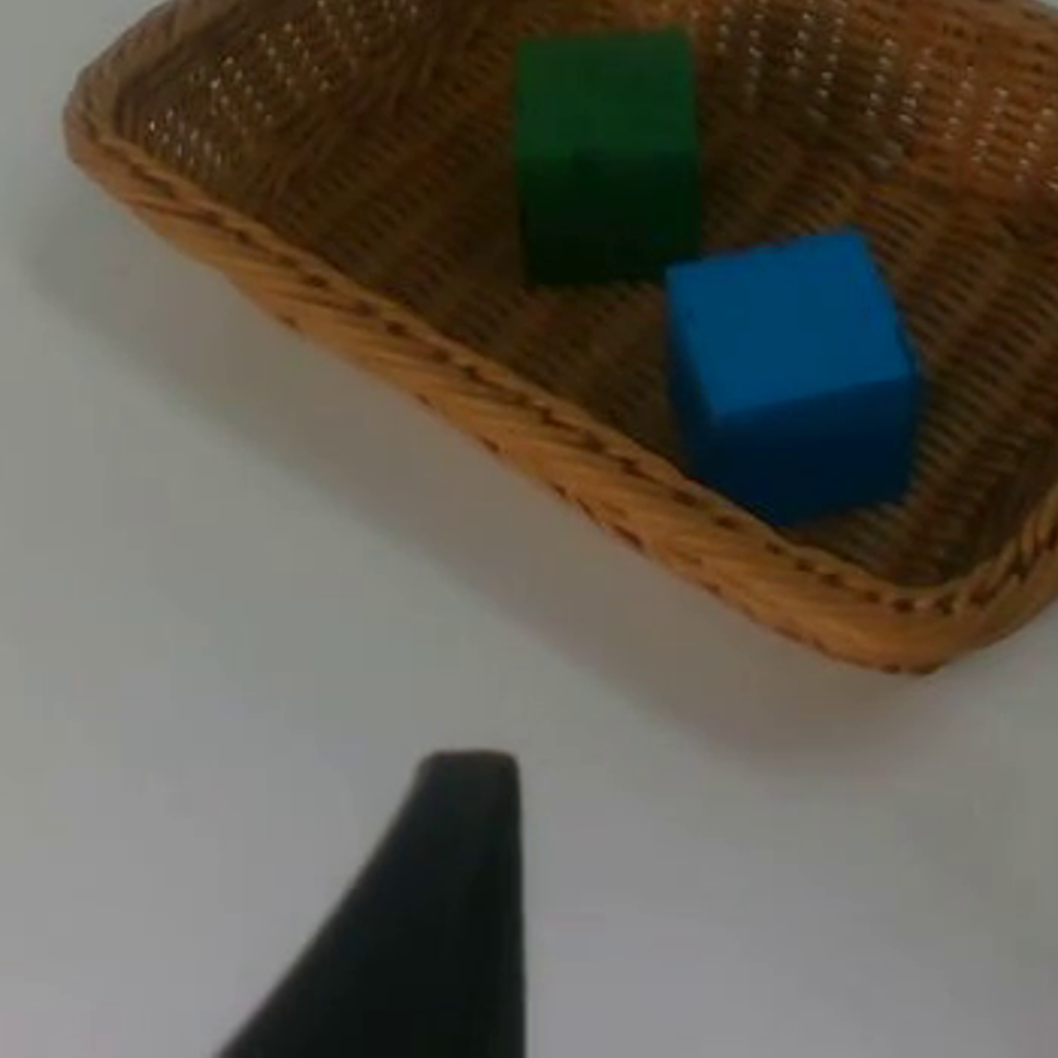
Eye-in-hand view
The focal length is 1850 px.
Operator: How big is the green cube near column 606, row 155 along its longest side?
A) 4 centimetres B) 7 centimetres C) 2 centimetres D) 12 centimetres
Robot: B
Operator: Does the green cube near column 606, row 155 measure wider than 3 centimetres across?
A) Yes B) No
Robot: A
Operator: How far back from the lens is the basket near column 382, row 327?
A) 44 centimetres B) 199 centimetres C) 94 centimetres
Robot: A
